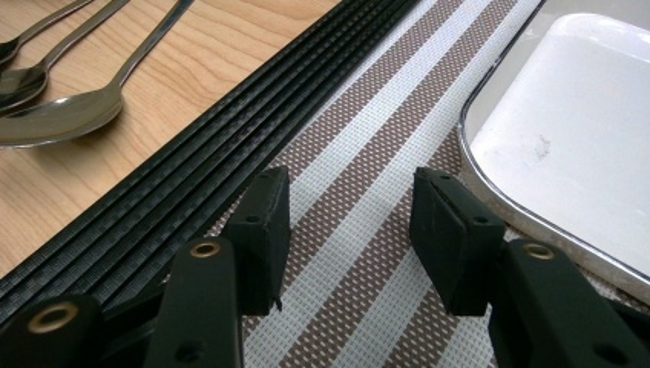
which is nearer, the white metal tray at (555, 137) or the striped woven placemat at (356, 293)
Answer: striped woven placemat
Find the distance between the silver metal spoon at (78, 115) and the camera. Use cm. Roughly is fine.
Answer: 13
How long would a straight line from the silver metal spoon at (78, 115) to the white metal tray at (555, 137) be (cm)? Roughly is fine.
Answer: 19
